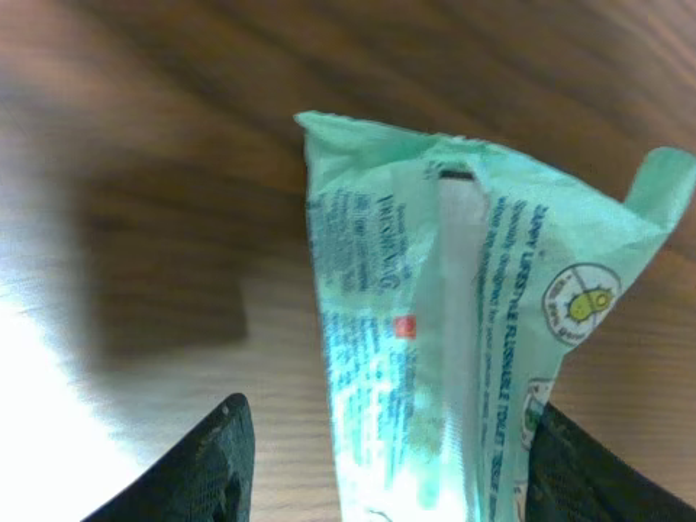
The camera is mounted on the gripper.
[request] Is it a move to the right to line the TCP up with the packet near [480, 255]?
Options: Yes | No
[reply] Yes
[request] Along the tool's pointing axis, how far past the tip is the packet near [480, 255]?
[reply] 9 mm
